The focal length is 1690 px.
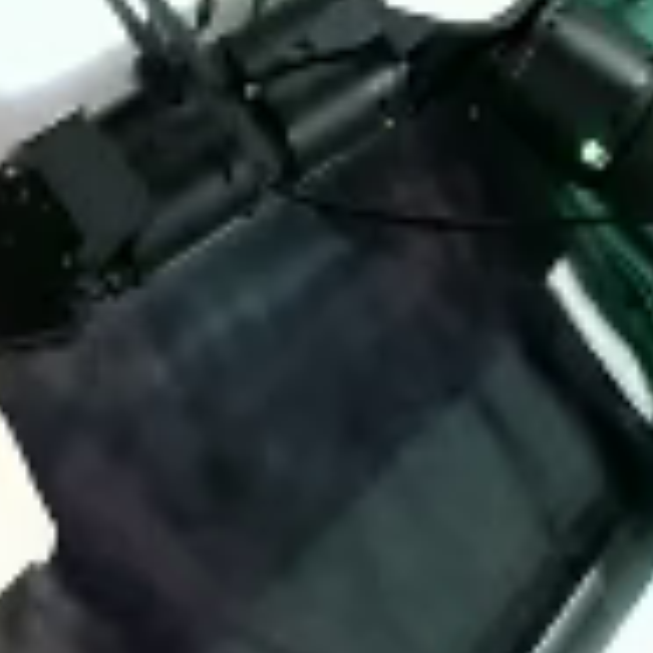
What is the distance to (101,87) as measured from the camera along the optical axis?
703 mm

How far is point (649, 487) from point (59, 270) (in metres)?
0.504

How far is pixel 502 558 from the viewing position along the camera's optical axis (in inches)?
31.77

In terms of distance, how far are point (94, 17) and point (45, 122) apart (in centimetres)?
6.3

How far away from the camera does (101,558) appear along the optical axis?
0.626 meters

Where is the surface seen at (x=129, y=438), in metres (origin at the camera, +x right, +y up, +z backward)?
(-0.075, -0.043, -0.654)

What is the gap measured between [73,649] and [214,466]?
109 millimetres

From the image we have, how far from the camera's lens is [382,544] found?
744 millimetres

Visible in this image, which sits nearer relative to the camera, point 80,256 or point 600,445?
point 80,256

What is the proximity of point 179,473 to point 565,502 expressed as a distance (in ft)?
0.868

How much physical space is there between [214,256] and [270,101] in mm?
186

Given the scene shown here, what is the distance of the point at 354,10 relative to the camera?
56.2 centimetres

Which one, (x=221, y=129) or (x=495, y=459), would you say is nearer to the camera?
(x=221, y=129)

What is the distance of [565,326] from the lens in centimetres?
90.3

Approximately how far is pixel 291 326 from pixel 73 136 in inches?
9.89

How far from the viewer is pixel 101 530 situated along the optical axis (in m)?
0.630

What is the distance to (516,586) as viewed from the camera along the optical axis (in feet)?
2.656

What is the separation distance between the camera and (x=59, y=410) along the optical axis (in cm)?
63.4

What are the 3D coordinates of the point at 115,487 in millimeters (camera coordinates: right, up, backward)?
(-80, -61, -642)

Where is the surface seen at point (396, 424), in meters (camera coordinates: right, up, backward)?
(0.032, -0.045, -0.776)

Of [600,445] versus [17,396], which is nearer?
[17,396]
